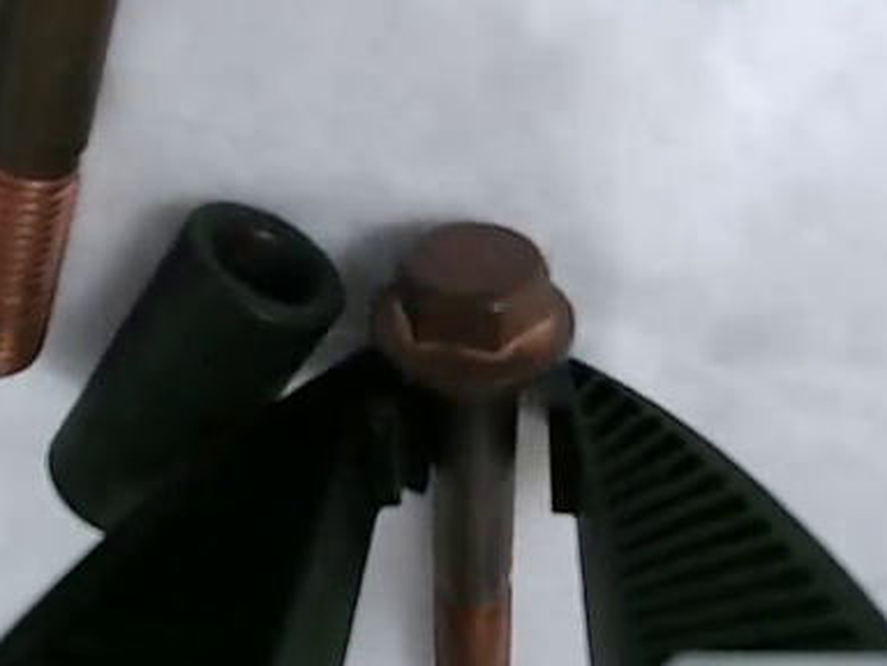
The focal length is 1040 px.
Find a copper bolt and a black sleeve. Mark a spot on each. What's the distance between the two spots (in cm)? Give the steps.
Copper bolt: pixel (476, 327), depth ≈ 10.7 cm
Black sleeve: pixel (199, 354), depth ≈ 10.9 cm
Difference across the image ≈ 2.9 cm
Depth difference = 10.9 - 10.7 = 0.2 cm
Straight-line distance = √(difference across the image² + depth difference²) = √(2.9² + 0.2²) = 2.9 cm
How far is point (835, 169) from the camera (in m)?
0.11
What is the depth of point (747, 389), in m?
0.12
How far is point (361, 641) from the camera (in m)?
0.14
